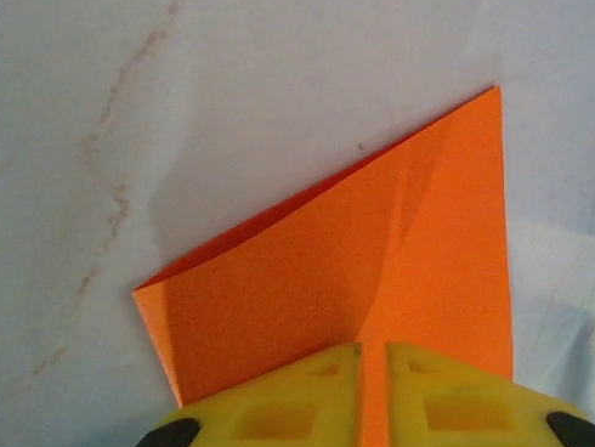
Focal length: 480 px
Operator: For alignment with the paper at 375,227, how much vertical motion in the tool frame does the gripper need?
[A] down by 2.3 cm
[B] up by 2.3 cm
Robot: B
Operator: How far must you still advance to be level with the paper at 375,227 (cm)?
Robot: 1.4 cm
